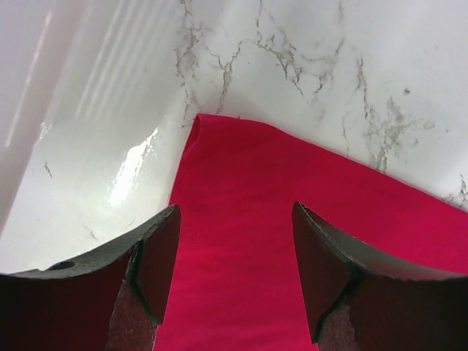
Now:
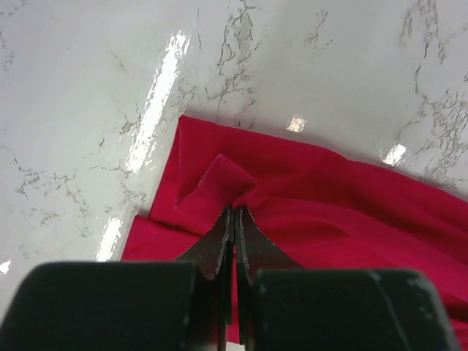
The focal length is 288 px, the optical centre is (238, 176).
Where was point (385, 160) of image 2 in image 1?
hidden
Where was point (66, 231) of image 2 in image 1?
out of view
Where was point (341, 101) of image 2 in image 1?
hidden
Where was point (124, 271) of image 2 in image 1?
on the gripper
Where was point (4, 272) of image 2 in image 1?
out of view
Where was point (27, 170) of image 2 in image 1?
out of view
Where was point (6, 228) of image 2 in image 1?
out of view
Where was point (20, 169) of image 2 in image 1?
out of view
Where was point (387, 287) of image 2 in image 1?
on the gripper
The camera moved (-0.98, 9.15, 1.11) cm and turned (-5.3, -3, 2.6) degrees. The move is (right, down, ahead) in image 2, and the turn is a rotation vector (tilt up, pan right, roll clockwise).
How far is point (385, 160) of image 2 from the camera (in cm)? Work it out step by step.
Same point in image 1: hidden, so can't triangulate
Depth by eye ≈ 20.5 cm
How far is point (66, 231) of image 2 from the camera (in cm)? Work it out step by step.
Same point in image 1: out of view, so can't triangulate
Depth by eye ≈ 22.8 cm
